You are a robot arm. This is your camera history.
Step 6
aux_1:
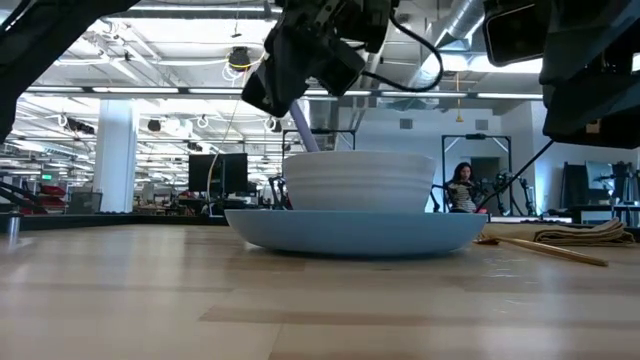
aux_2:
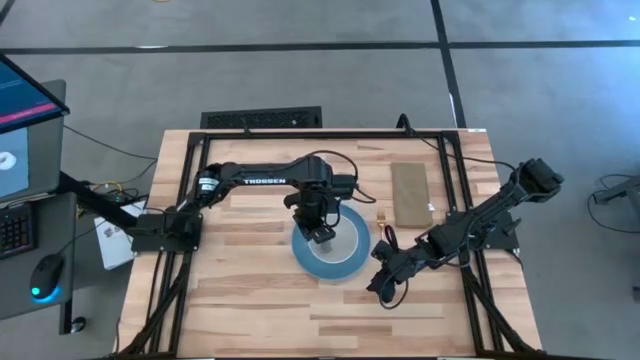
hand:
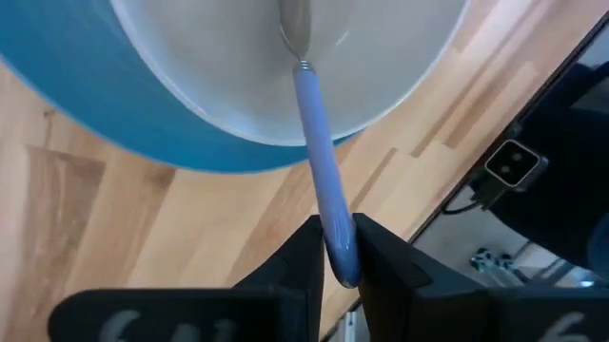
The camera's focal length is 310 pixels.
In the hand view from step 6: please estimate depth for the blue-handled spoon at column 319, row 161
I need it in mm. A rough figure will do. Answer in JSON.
{"answer_mm": 100}
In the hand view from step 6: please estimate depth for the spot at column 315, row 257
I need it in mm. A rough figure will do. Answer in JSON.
{"answer_mm": 73}
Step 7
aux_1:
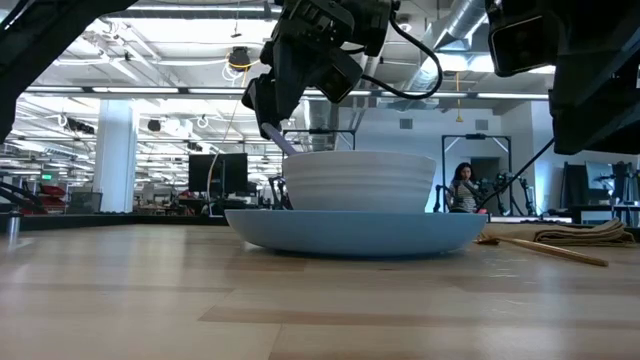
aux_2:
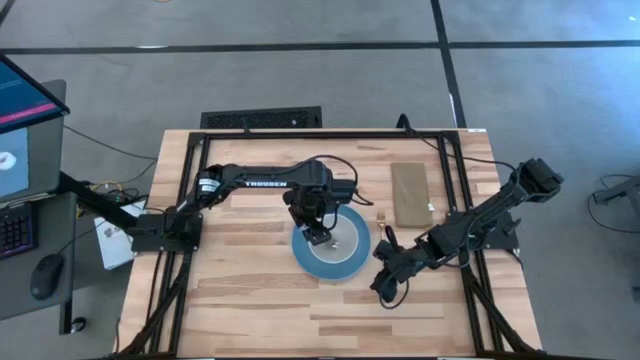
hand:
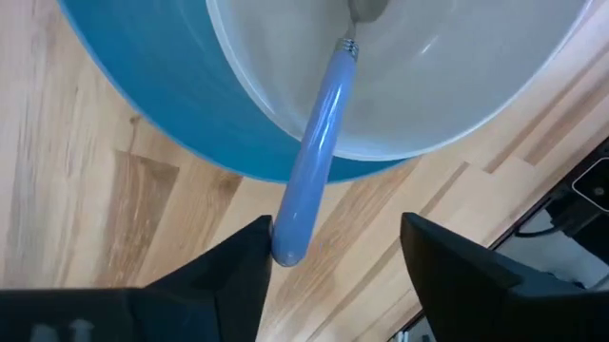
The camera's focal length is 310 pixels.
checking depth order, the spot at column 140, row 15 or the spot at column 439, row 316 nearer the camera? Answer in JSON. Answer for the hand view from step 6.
{"answer": "spot at column 439, row 316"}
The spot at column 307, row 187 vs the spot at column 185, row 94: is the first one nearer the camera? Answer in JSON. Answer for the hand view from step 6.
{"answer": false}
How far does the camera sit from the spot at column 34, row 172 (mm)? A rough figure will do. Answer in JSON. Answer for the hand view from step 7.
{"answer_mm": 189}
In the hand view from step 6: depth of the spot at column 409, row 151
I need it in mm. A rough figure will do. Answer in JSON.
{"answer_mm": 314}
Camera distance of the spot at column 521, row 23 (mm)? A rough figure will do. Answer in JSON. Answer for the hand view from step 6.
{"answer_mm": 272}
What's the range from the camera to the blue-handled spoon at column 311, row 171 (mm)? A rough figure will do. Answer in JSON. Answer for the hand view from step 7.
{"answer_mm": 93}
